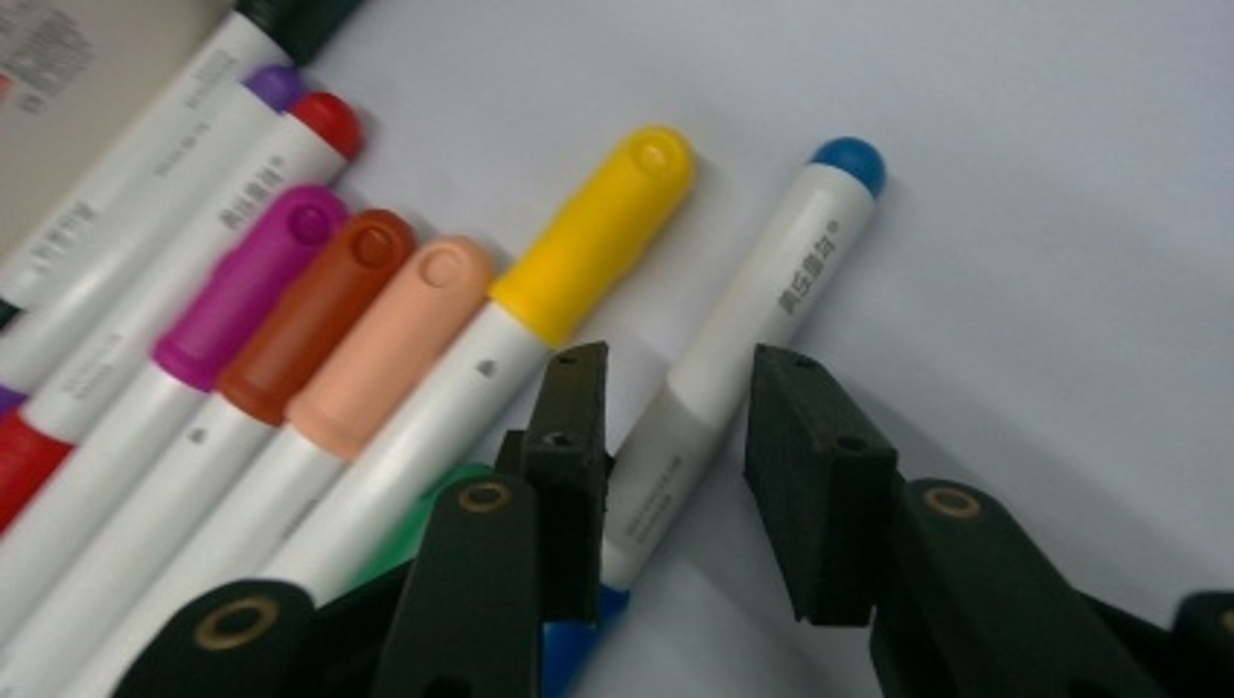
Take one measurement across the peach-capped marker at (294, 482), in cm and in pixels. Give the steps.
True size: about 1.3 cm
Edge pixels: (261, 454), (314, 499)
Size in pixels = sqrt((314 - 261)^2 + (499 - 454)^2) = 70 px
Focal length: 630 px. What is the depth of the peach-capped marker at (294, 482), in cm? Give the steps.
Depth = focal length * true size / size in pixels = 630 * 1.3 / 70 = 11.7 cm
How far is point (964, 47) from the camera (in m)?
0.125
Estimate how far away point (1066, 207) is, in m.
0.115
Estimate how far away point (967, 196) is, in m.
0.118
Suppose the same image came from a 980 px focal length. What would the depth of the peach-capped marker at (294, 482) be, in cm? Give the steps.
Depth = focal length * true size / size in pixels = 980 * 1.3 / 70 = 18.2 cm
